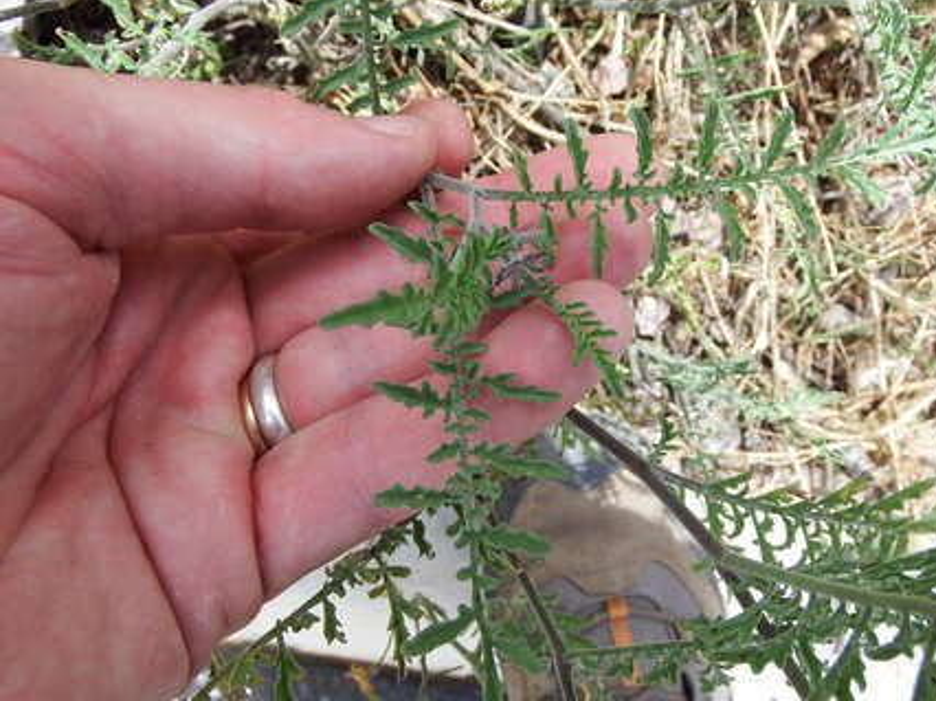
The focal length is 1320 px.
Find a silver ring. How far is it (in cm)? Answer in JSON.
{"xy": [264, 405], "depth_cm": 26.7}
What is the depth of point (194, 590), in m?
0.251
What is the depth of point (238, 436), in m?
0.265
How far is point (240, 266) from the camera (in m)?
0.277
